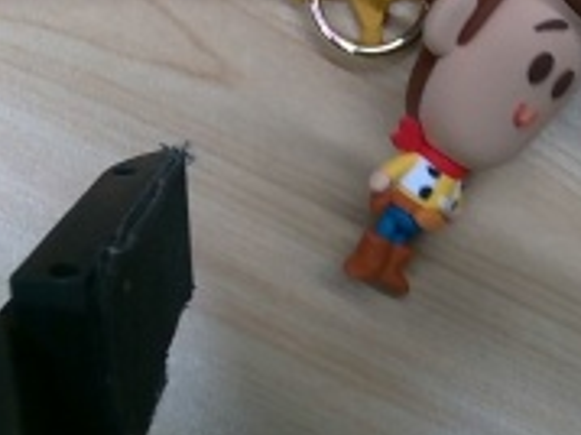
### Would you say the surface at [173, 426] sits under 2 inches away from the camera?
no

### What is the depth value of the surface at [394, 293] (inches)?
5.2

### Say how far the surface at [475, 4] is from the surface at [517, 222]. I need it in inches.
1.8

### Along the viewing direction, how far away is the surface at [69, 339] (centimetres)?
7.1

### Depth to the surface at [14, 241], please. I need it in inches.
5.3

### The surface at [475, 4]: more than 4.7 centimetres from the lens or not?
yes

